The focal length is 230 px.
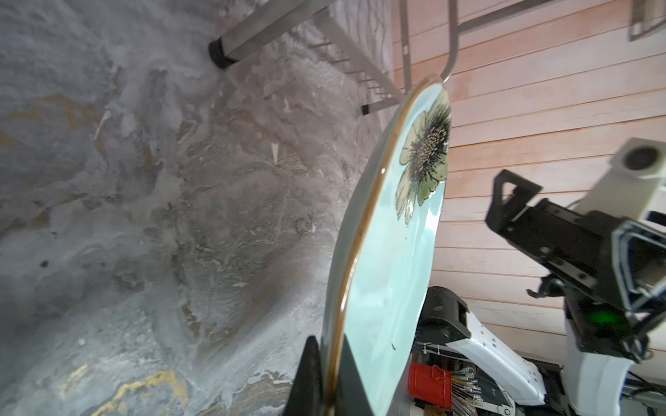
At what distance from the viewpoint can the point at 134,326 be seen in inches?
4.55

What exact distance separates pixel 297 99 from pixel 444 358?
0.805 m

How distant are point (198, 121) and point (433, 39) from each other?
75.0cm

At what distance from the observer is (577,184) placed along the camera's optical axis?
0.558 m

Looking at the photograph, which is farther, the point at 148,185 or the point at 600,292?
the point at 600,292

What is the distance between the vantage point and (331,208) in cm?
29.6

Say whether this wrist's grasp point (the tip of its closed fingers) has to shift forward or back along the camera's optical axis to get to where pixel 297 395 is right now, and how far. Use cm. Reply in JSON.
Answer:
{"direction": "back", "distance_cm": 3.0}

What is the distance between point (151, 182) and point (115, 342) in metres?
0.073

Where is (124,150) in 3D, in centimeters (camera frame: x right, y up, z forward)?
(-9.9, 2.9, 11.3)

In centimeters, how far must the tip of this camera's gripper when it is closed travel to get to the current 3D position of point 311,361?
1.8

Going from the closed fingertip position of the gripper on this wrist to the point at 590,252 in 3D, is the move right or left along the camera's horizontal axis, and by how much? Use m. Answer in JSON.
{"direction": "right", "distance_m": 0.272}

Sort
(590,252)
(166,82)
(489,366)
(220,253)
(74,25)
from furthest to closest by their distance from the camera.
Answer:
1. (489,366)
2. (590,252)
3. (220,253)
4. (166,82)
5. (74,25)

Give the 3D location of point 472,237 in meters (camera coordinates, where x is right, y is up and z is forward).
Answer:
(0.417, -0.067, 0.670)

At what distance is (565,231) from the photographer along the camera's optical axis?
0.847 ft

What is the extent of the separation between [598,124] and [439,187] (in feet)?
2.132

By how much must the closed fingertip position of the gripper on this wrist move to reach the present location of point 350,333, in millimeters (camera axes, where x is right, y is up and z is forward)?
(11, -5, 19)

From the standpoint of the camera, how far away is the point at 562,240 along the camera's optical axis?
10.14 inches

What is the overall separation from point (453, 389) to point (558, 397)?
0.975 ft

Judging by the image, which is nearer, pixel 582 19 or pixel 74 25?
pixel 74 25

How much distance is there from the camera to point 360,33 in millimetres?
403

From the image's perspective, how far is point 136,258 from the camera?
0.117 meters

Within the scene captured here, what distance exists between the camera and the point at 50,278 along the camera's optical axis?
9.2 centimetres

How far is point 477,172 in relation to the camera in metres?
0.645

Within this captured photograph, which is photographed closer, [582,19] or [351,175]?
[351,175]

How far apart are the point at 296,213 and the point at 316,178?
53 millimetres

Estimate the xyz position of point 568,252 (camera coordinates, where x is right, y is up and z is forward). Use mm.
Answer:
(261, -40, 252)

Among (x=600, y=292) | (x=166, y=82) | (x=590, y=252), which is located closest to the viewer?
(x=166, y=82)
